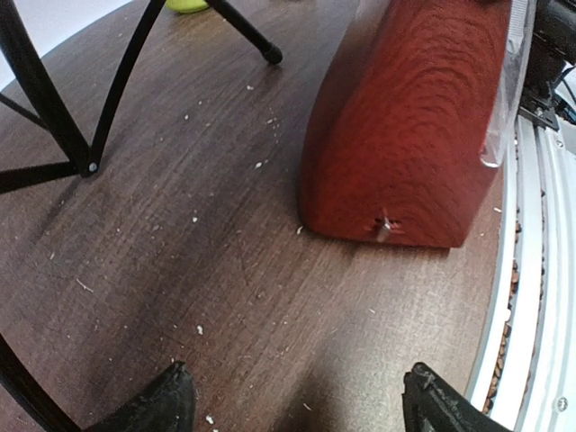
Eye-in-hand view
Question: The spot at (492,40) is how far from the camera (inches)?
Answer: Maybe 3.7 inches.

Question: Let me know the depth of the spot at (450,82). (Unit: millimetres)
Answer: 109 millimetres, roughly.

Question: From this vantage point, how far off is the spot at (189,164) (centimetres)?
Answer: About 21.7 centimetres.

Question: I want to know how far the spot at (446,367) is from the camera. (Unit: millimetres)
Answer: Close to 147 millimetres.

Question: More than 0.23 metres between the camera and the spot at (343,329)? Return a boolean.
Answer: False

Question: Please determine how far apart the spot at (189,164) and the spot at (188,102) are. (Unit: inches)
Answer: Around 3.2 inches.

